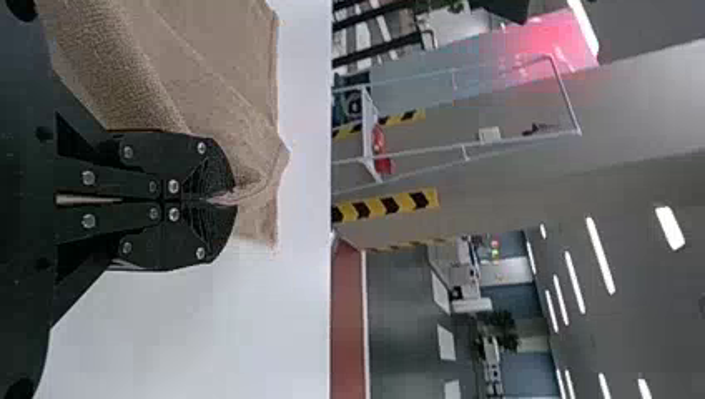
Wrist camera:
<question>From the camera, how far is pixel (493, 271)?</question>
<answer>approx. 1312.0cm</answer>
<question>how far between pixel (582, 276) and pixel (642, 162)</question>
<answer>approx. 618.0cm</answer>
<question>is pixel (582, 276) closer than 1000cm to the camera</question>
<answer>yes</answer>
